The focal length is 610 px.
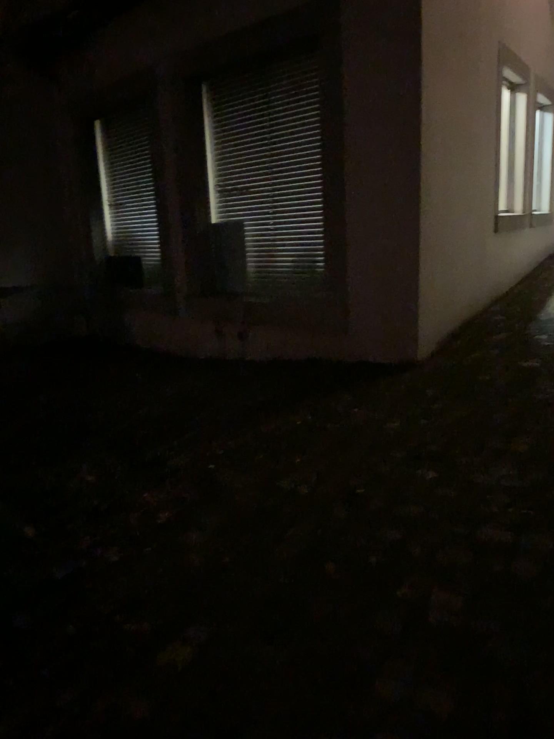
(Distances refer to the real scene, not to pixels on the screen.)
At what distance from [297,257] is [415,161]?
1276 millimetres

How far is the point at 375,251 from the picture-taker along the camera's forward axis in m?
3.84

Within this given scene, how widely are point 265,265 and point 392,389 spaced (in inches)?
75.0

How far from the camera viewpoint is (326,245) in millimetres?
4148

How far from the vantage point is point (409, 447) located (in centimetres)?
273

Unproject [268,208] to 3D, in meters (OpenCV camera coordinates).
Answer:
(-0.06, -1.20, 4.78)

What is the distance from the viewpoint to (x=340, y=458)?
8.93 ft

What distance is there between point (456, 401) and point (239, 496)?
130 centimetres

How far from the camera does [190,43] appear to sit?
15.1 ft

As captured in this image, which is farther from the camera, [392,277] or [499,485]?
[392,277]

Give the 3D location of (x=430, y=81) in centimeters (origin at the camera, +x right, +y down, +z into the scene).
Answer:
(93, -169, 368)

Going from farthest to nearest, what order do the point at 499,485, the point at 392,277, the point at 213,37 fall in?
1. the point at 213,37
2. the point at 392,277
3. the point at 499,485

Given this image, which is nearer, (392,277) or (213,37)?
(392,277)

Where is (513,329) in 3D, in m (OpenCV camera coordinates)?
(1.66, -0.23, 4.27)

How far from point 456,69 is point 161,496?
3.33m

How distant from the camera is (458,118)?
4176mm

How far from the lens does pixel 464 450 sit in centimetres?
263

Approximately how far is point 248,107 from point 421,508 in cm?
357

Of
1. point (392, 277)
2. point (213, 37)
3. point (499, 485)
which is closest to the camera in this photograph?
point (499, 485)

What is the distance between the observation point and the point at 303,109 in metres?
4.29

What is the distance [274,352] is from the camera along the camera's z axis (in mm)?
4527

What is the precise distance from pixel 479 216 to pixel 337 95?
157 cm
